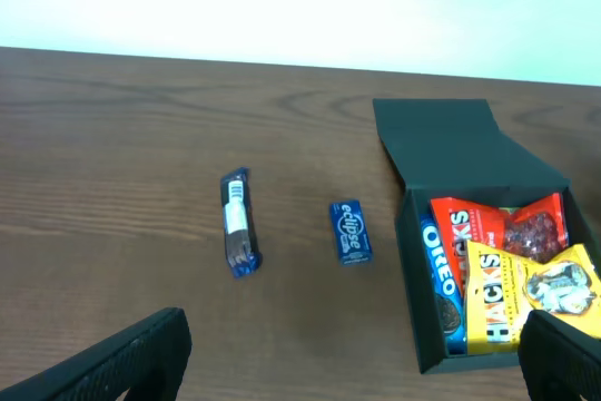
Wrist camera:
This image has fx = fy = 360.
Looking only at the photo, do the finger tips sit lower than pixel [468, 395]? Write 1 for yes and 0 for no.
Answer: 0.
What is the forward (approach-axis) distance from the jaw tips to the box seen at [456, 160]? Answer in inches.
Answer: Roughly 15 in.
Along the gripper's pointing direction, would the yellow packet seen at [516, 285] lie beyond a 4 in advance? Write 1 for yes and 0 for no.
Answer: 1
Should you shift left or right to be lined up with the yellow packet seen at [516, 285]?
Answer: Right, I think.
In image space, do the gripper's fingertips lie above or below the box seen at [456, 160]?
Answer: In the picture, the gripper's fingertips are below the box seen at [456, 160].
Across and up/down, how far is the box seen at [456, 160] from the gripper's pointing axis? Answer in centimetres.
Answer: The sideways and vertical offset from the gripper's axis to the box seen at [456, 160] is 14 cm to the right and 9 cm down.
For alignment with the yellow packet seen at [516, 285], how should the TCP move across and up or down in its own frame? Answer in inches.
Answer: Shift 6 in to the right and 6 in down.
